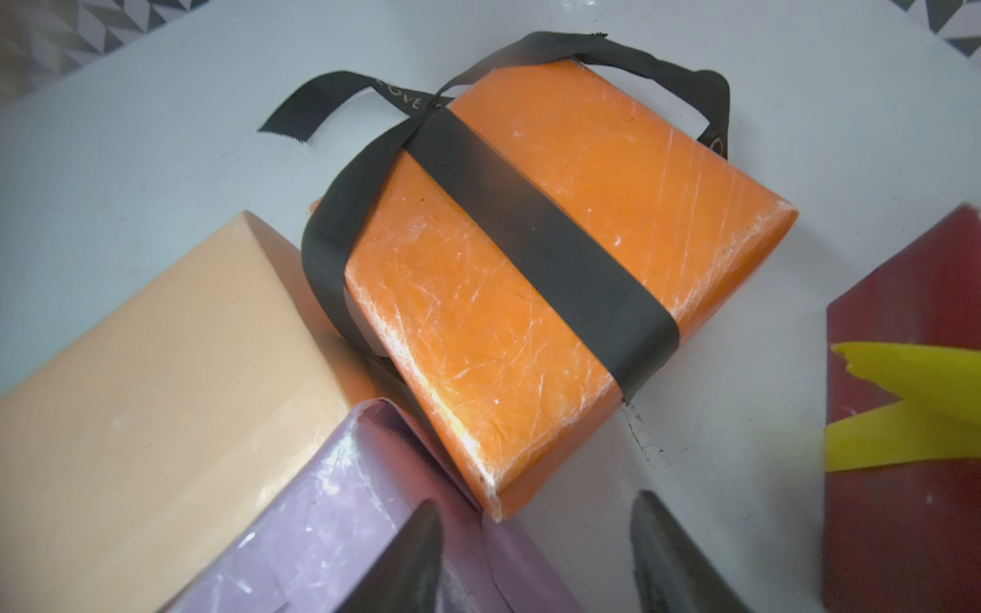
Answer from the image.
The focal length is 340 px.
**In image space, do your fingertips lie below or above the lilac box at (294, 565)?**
above

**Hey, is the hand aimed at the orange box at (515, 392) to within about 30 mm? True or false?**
true

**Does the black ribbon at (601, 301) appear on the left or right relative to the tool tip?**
right

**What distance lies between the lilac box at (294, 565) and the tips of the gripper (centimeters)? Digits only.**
6.7

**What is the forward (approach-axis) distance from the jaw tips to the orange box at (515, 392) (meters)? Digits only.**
0.025

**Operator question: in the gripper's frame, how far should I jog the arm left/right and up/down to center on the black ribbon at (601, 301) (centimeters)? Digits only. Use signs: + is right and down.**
3.2, -3.9

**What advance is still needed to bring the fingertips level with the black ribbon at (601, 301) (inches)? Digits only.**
1.7

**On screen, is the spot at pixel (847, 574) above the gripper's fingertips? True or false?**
false

